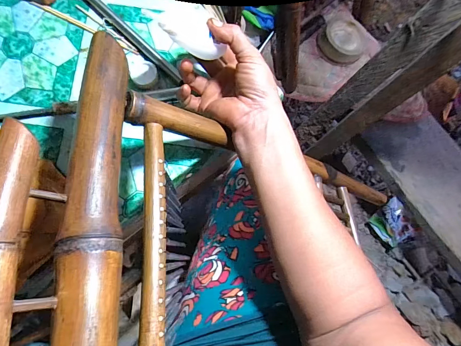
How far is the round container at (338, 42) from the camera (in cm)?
74.3
